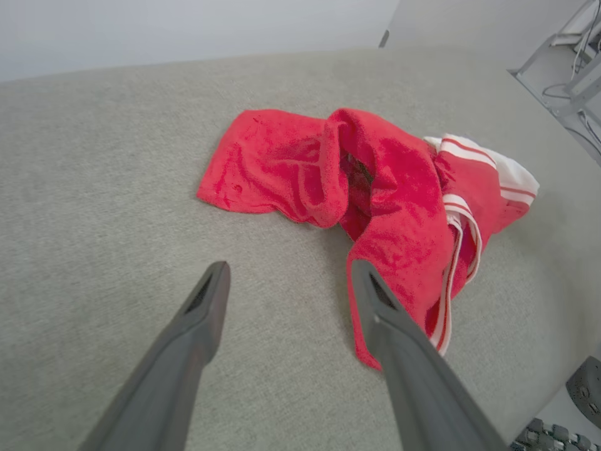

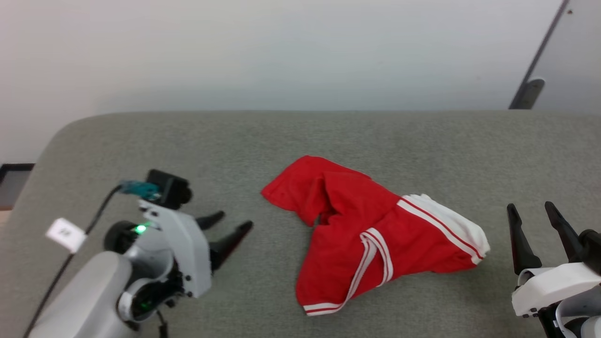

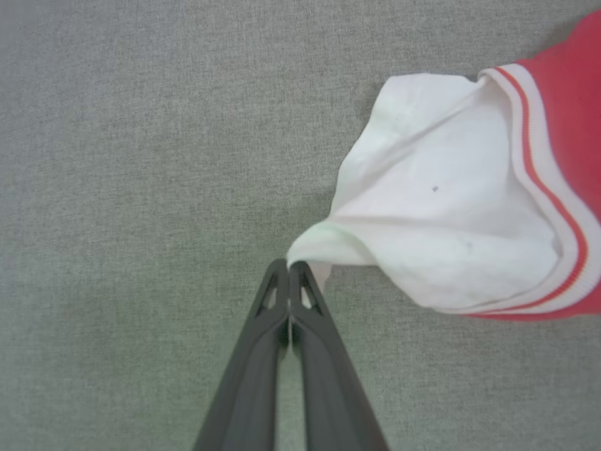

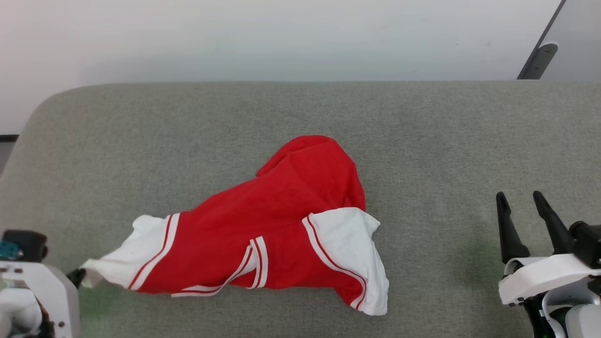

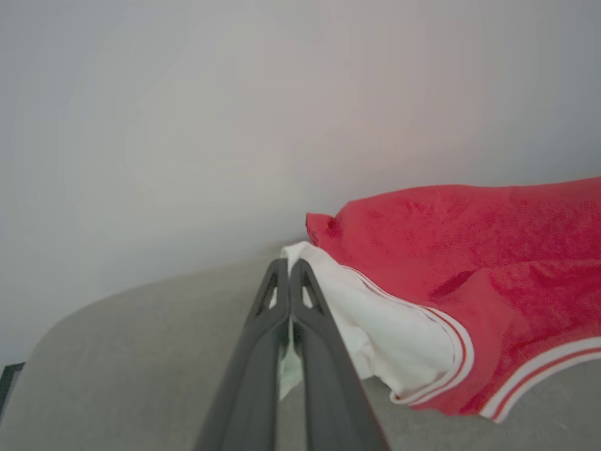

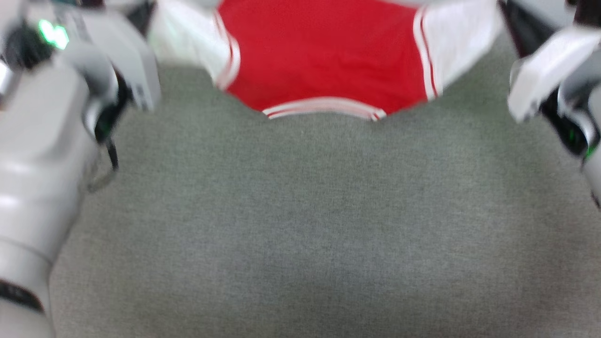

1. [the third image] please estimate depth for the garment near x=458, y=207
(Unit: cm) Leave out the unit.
12.7
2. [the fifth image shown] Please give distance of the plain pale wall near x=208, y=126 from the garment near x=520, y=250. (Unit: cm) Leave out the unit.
35.1
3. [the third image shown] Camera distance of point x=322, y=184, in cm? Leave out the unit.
14.9
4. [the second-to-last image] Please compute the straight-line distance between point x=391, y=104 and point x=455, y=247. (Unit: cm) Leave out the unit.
18.3
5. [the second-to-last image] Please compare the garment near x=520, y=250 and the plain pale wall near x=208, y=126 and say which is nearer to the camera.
garment
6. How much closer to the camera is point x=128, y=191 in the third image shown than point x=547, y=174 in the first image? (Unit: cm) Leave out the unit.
27.5
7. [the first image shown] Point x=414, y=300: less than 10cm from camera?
no
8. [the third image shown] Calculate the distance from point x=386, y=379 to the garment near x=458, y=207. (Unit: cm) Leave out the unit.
8.1
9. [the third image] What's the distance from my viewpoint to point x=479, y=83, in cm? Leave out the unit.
13.8
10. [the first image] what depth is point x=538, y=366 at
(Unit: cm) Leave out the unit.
28.5
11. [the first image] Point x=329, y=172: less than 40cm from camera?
yes
